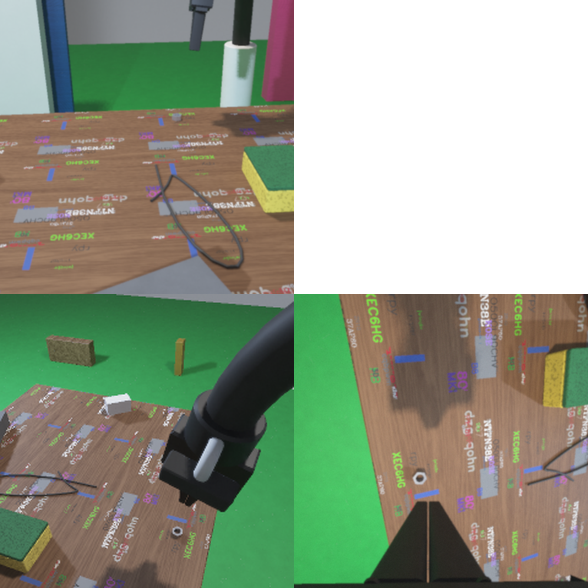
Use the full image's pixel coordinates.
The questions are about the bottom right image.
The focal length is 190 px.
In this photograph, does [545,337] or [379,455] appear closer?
[379,455]

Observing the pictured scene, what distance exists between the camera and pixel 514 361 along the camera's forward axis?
25.2cm

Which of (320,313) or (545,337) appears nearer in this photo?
(545,337)

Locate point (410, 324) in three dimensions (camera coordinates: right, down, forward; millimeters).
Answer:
(-33, -127, 204)

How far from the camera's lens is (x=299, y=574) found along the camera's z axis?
3.458 ft

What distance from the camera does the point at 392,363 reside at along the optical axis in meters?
0.207

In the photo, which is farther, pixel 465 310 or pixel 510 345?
pixel 510 345

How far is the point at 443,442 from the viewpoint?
0.248 m

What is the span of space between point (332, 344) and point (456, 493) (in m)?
0.947

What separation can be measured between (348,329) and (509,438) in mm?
239

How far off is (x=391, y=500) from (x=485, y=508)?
0.145 metres

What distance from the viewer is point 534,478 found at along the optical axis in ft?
1.017

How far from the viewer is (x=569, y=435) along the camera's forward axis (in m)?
0.311

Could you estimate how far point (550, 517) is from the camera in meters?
0.342

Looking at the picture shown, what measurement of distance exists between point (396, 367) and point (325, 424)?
2.916 feet

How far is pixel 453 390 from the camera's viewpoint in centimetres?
23.6

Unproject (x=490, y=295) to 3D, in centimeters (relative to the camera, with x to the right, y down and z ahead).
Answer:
(5.7, -17.0, 22.3)

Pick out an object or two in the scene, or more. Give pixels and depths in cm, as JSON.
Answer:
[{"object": "nut", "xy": [421, 479], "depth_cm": 24.7}, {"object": "sponge", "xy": [586, 376], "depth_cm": 24.5}]
